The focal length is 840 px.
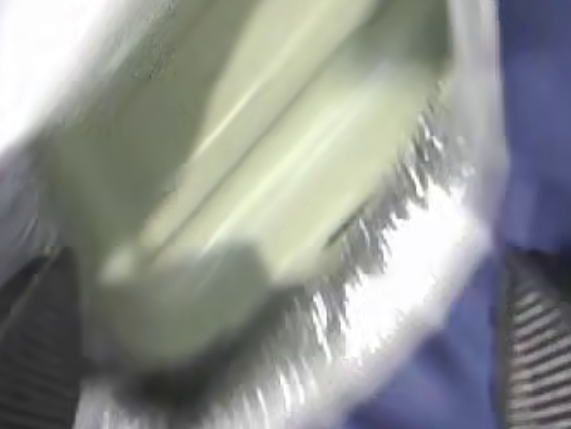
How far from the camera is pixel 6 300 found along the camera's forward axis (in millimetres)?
102

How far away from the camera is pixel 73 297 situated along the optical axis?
0.390ft

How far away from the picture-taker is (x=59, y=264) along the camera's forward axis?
11.4cm

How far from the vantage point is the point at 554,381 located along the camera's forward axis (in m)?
0.100
